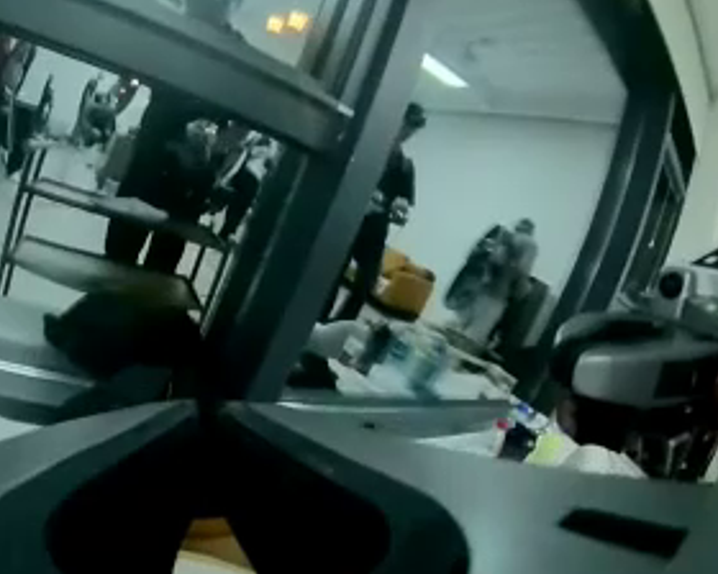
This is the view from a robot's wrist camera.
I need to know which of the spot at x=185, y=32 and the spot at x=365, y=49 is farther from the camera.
The spot at x=365, y=49 lies farther out.
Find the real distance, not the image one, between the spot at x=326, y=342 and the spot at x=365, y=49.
It comes to 102.4 centimetres.
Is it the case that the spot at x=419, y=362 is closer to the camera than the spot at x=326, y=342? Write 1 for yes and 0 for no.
0
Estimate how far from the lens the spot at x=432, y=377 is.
Roughly 168.9 centimetres from the viewpoint.
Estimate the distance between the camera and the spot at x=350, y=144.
Around 63.5 centimetres.
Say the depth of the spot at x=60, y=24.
Estimated at 31.0 centimetres.
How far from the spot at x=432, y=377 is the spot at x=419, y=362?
I'd say 9.6 centimetres.
